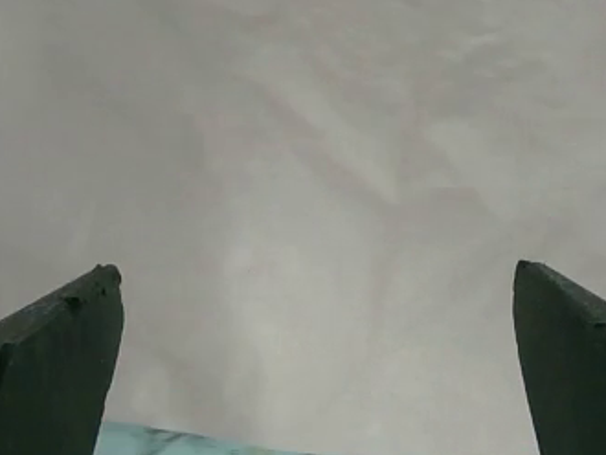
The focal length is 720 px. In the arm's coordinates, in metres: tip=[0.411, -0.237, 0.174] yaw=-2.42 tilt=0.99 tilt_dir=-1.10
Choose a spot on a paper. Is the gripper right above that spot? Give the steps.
Paper: at (309, 39)
Where the gripper would land: (181, 267)
Error right in the image ≈ 0.057 m
Error up in the image ≈ 0.102 m
Image right, in the arm's axes = (cos(yaw), sin(yaw)) = (cos(-2.42), sin(-2.42)) = (-0.751, -0.661)
Image up, in the arm's axes = (-sin(yaw), cos(yaw)) = (0.661, -0.751)
Move = error right × image right + error up × image up = 0.057 × (-0.751, -0.661) + 0.102 × (0.661, -0.751) = (0.025, -0.114) m
Target = tip + move = (0.411, -0.237) + (0.025, -0.114) = (0.436, -0.351) m
Distance to move = √(0.025² + (-0.114)²) = 0.117 m
Lined up (within 0.02 m)? 0.117 ≥ 0.02, so no
